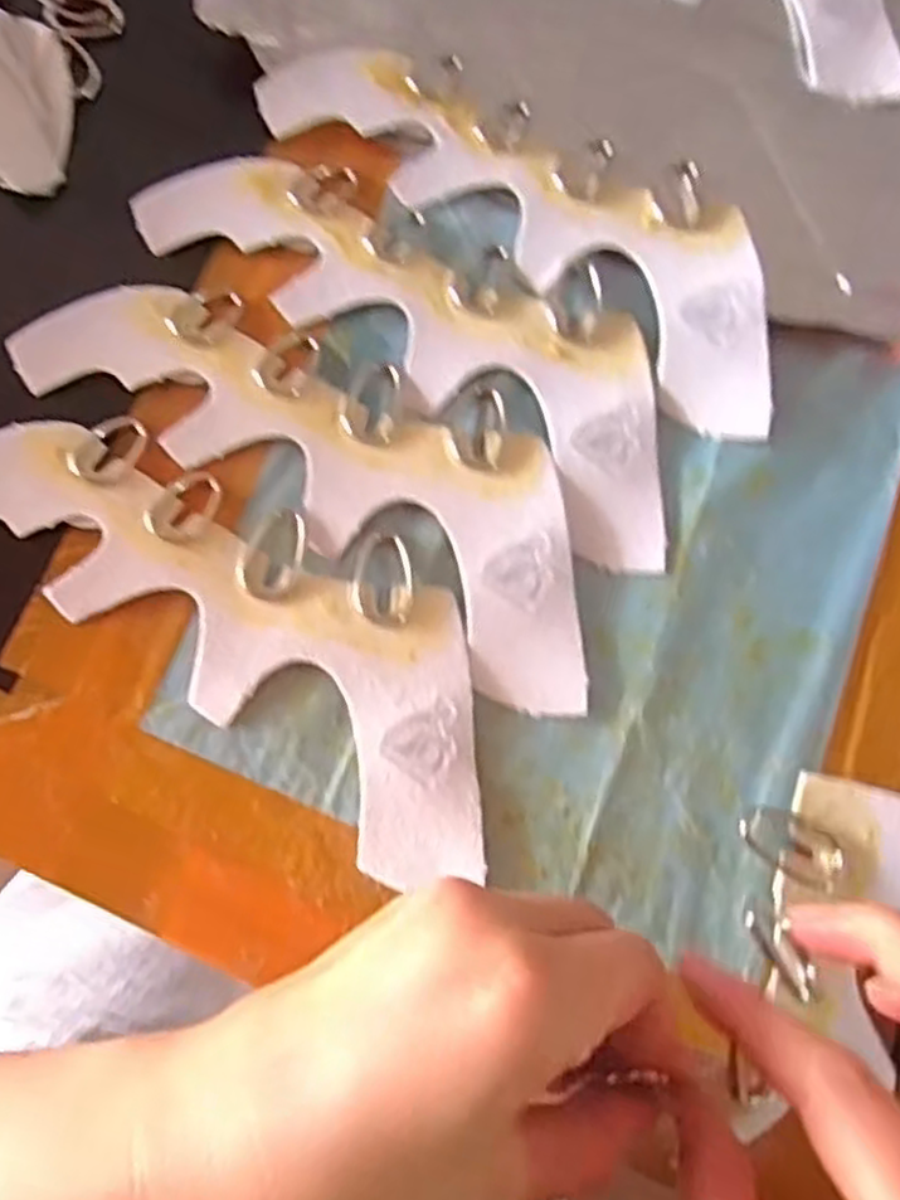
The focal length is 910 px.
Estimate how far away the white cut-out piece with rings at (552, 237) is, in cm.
33.9
